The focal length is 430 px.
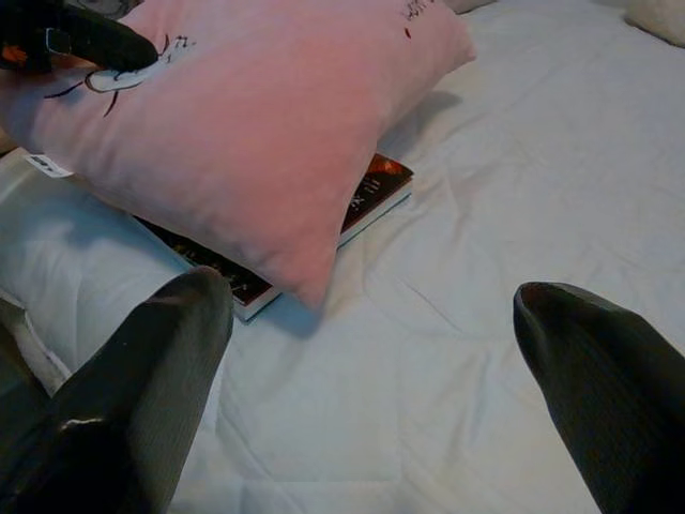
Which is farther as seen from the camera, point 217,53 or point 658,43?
point 658,43

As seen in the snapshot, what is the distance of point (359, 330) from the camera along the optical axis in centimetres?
30.0

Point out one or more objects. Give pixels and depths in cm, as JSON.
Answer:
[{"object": "dark book", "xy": [369, 193], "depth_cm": 37.8}]

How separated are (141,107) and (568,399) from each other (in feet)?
0.89

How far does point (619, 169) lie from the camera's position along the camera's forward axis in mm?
484

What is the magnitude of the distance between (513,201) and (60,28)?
0.39 metres

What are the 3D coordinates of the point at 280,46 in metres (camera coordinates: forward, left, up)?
(0.292, 0.041, 0.142)

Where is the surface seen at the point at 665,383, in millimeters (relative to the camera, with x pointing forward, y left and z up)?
(61, -46, -18)

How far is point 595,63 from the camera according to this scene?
2.368 feet

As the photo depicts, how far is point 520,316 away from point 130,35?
29.2 centimetres

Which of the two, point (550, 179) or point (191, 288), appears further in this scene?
point (550, 179)

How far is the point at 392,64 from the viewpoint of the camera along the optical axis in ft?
1.13

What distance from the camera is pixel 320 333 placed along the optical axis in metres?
0.30

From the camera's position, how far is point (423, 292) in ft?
1.07

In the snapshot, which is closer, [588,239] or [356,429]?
[356,429]

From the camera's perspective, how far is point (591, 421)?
2.94 inches

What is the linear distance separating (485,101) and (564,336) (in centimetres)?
56.5

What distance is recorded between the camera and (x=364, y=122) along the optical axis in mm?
295
